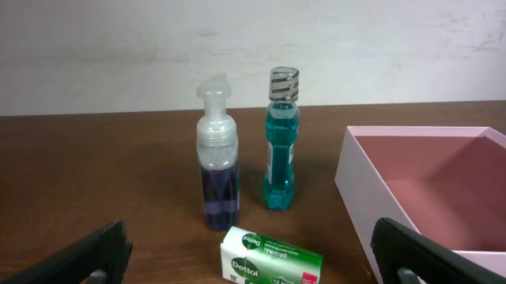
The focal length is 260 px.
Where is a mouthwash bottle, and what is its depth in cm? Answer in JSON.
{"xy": [281, 113], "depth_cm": 27.5}
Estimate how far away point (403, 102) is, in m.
0.663
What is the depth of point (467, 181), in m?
0.367
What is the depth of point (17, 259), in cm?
27.2
